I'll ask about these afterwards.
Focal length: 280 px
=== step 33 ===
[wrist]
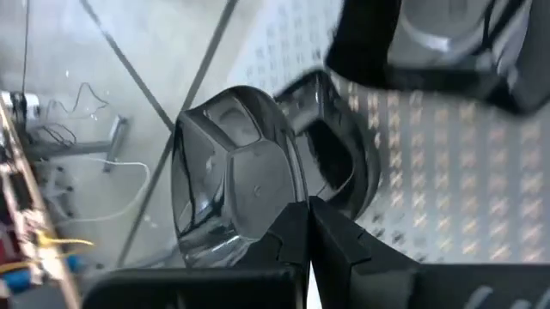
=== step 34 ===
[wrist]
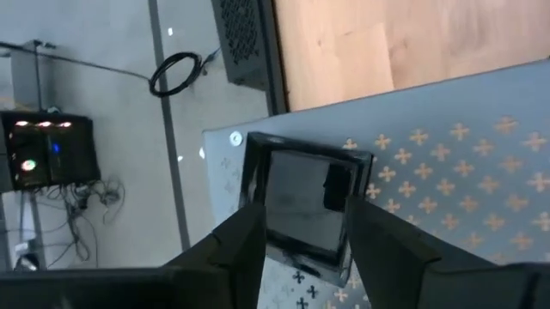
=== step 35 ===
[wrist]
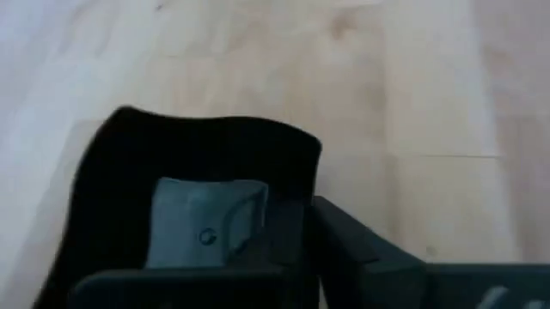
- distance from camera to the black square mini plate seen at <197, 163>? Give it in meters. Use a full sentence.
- The camera is separated from the black square mini plate seen at <197, 163> by 0.14 m.
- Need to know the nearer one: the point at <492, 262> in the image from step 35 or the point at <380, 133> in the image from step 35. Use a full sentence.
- Comparing the point at <492, 262> in the image from step 35 with the point at <380, 133> in the image from step 35, the nearer to the camera is the point at <492, 262> in the image from step 35.
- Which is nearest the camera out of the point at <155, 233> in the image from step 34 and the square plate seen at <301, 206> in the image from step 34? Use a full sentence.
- Checking the point at <155, 233> in the image from step 34 against the square plate seen at <301, 206> in the image from step 34, the one with less depth is the square plate seen at <301, 206> in the image from step 34.
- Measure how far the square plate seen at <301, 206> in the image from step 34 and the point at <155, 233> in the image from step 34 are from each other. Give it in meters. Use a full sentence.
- distance from the square plate seen at <301, 206> in the image from step 34 to the point at <155, 233> in the image from step 34 is roughly 1.82 m
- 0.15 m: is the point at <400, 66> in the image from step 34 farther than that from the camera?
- yes
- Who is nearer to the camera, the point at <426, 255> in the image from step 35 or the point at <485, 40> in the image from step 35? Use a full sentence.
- Between the point at <426, 255> in the image from step 35 and the point at <485, 40> in the image from step 35, the lens is nearest to the point at <426, 255> in the image from step 35.
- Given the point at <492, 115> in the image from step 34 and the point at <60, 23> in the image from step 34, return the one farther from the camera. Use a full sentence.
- Given the point at <492, 115> in the image from step 34 and the point at <60, 23> in the image from step 34, the farther one from the lens is the point at <60, 23> in the image from step 34.
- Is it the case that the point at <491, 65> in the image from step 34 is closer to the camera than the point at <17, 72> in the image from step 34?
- yes
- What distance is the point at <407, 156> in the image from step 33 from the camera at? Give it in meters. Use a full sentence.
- Relative to the camera, the point at <407, 156> in the image from step 33 sits at a depth of 0.14 m.
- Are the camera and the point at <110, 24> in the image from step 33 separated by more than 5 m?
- no
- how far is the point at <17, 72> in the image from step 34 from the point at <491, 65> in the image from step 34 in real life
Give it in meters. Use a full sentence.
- The straight-line distance between the point at <491, 65> in the image from step 34 and the point at <17, 72> in the image from step 34 is 2.91 m.
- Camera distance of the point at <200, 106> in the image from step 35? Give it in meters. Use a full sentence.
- Relative to the camera, the point at <200, 106> in the image from step 35 sits at a depth of 0.16 m.
